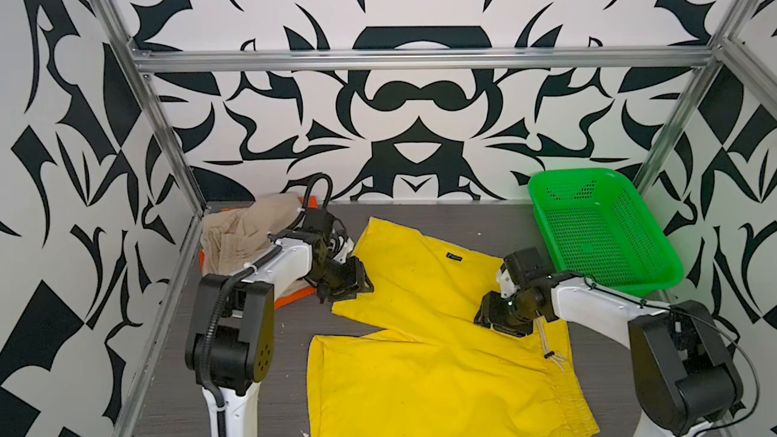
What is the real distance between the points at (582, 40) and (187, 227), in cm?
108.1
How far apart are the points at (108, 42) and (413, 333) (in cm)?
85.3
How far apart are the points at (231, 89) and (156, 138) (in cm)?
22.8
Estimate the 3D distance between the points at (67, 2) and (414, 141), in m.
0.729
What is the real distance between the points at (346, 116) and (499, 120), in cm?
37.0
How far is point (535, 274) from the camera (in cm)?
79.3
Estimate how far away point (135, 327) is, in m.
1.001
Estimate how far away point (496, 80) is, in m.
1.026
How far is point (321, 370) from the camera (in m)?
0.928
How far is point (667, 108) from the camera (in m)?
1.071
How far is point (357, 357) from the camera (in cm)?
94.0
